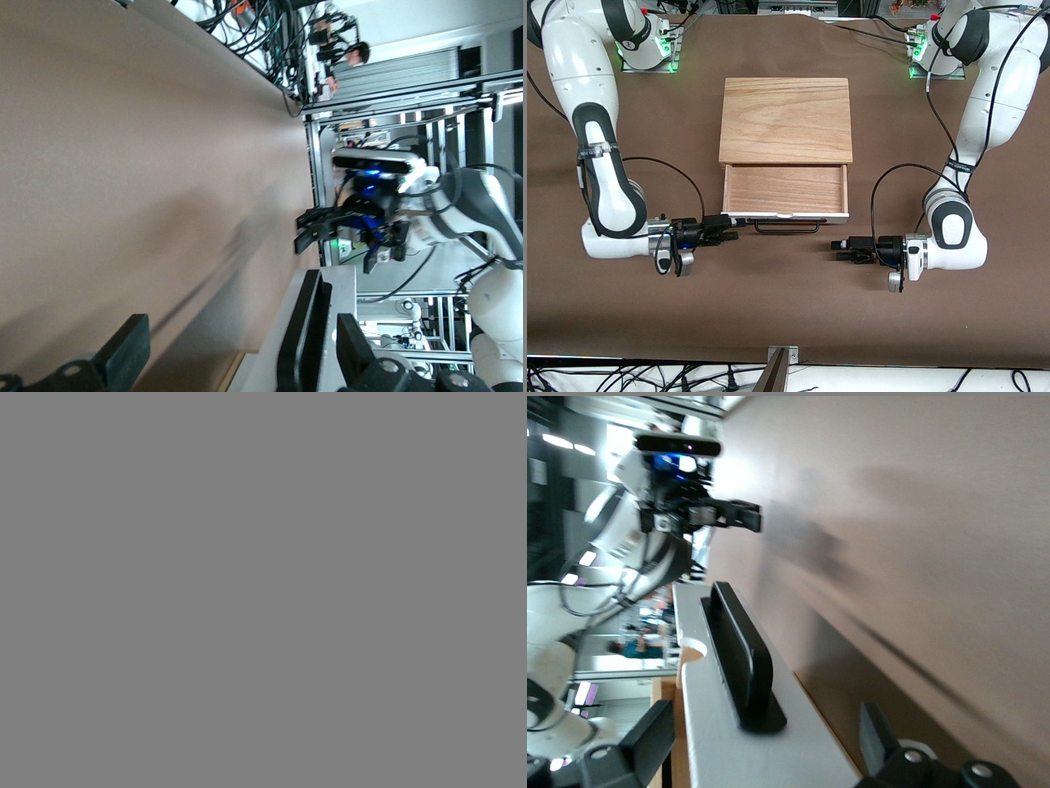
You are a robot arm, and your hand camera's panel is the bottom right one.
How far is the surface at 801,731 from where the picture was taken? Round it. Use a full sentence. The z-distance from the camera to the surface at 801,731 is 17 centimeters.
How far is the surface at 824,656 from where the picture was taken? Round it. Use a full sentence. The z-distance from the camera to the surface at 824,656 is 41 centimeters.
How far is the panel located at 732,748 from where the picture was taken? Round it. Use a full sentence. The z-distance from the camera to the panel located at 732,748 is 16 centimeters.
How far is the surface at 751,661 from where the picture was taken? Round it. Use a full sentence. The z-distance from the camera to the surface at 751,661 is 18 centimeters.
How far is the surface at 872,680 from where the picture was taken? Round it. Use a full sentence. The z-distance from the camera to the surface at 872,680 is 32 centimeters.
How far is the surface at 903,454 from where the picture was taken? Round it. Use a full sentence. The z-distance from the camera to the surface at 903,454 is 29 centimeters.
